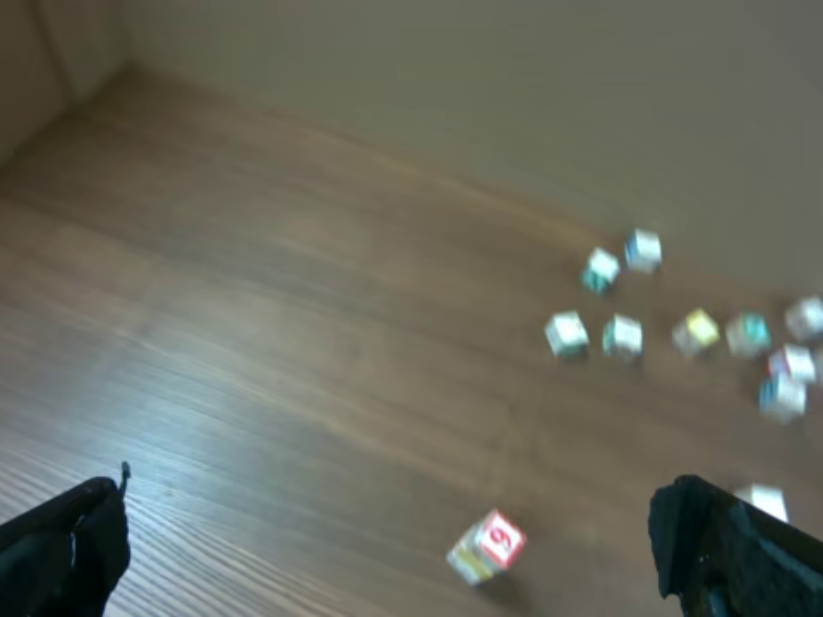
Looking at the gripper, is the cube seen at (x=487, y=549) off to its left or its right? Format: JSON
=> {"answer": "right"}
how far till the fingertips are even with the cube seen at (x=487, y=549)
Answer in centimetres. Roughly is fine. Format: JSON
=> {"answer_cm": 21}
